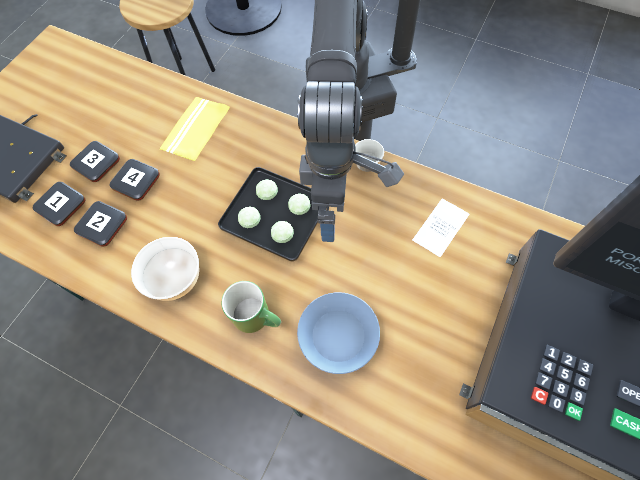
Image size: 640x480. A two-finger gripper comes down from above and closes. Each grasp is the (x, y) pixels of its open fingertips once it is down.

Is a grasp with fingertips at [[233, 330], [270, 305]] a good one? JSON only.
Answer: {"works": true}

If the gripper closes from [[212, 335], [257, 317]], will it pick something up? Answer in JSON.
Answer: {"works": false, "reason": "finger_hits_object"}

